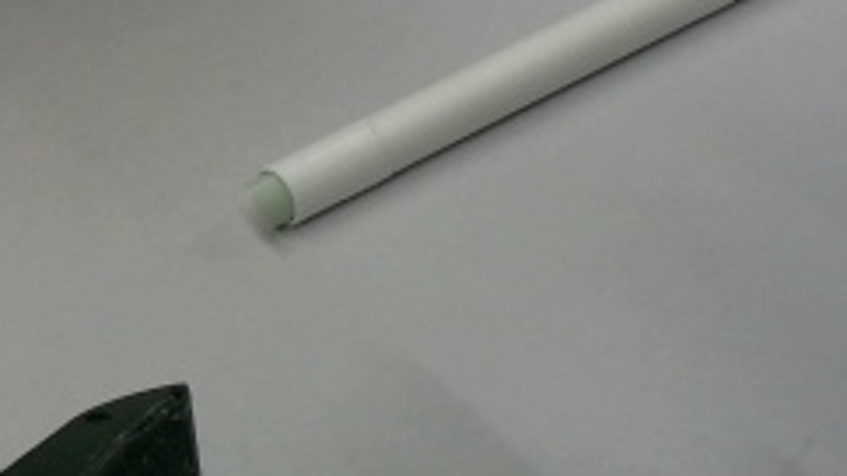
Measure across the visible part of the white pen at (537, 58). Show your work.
True span: about 1.2 cm
Edge pixels: (528, 39), (554, 93)
Span in the image = sqrt((554 - 528)^2 + (93 - 39)^2) = 60 px
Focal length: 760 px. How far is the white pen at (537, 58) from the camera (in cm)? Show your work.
Distance from the camera = focal length * true span / span in the image = 760 * 1.2 / 60 = 15.2 cm
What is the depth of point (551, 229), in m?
0.15
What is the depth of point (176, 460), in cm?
8.2
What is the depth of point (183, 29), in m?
0.19
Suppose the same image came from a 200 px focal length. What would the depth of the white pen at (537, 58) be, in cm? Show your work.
Distance from the camera = focal length * true span / span in the image = 200 * 1.2 / 60 = 4.0 cm
